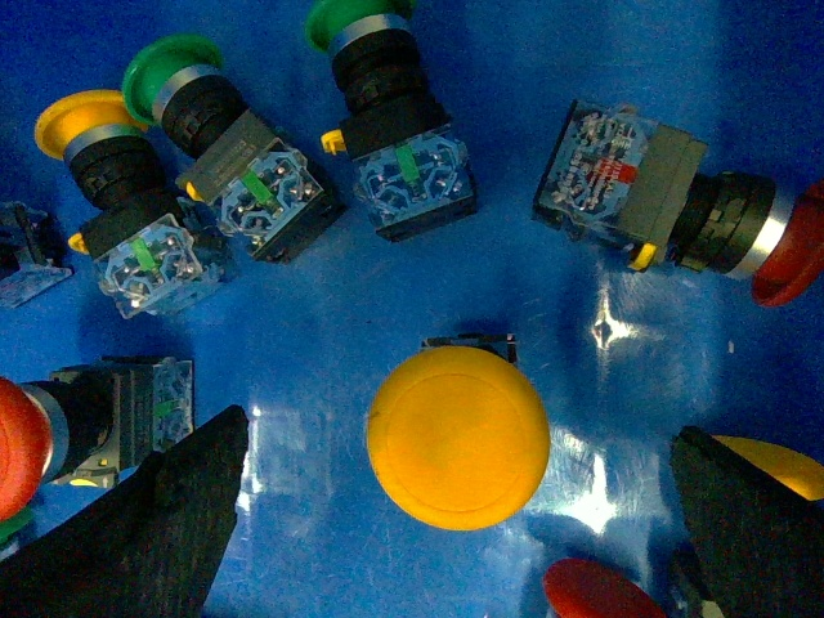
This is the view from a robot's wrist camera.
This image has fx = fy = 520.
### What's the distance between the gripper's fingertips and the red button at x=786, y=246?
roughly 9.8 cm

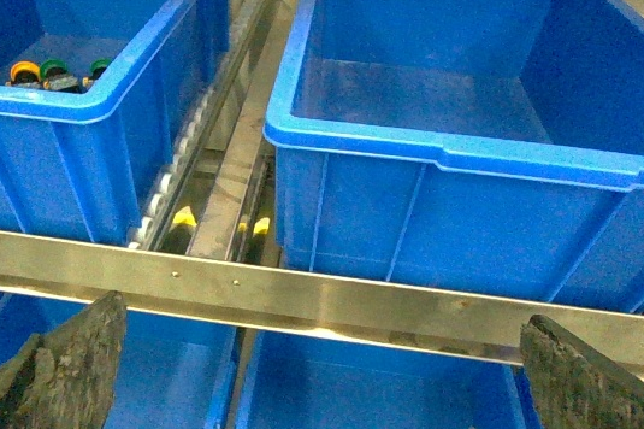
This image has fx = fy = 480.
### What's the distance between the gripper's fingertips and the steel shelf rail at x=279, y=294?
roughly 29.0 cm

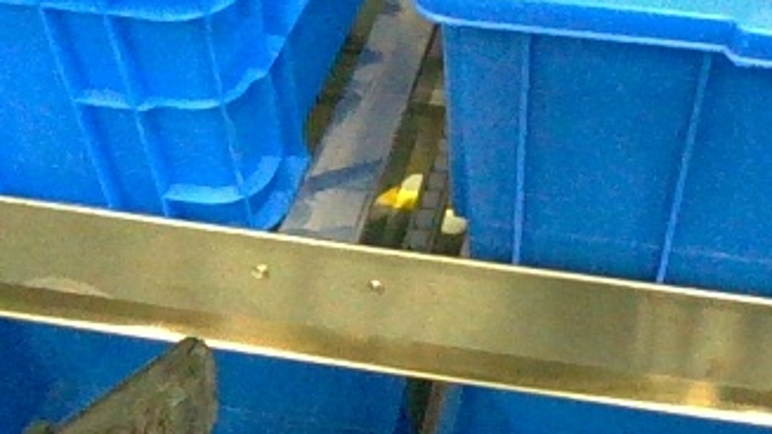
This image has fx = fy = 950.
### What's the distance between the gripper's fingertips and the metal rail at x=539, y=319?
roughly 30.2 cm

